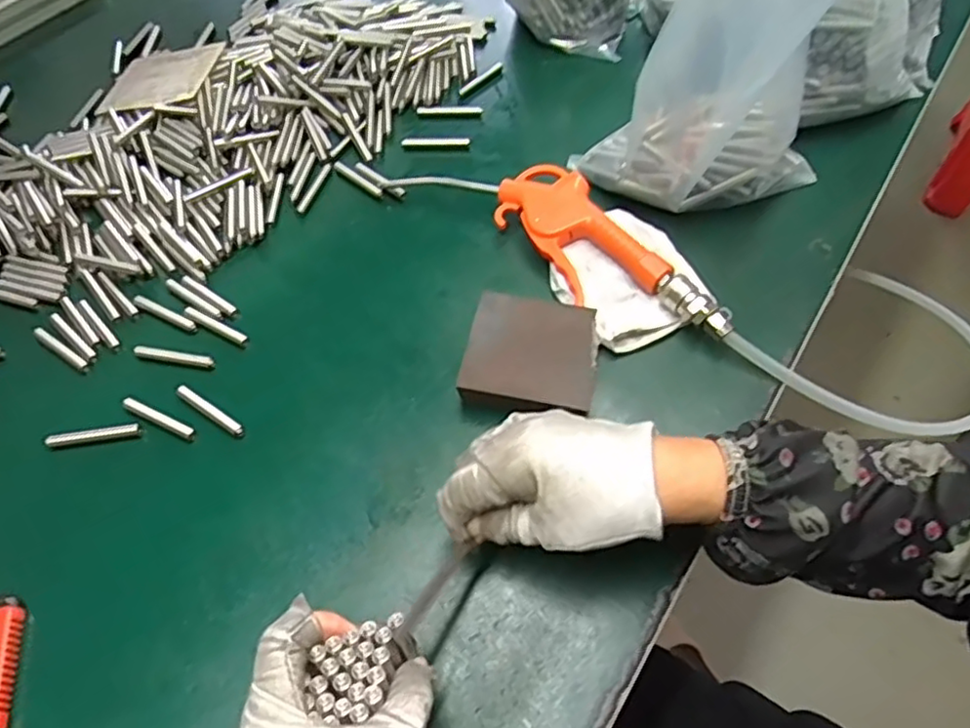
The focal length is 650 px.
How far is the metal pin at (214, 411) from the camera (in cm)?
42.0
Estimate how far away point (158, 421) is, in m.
0.416
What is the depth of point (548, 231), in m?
0.460
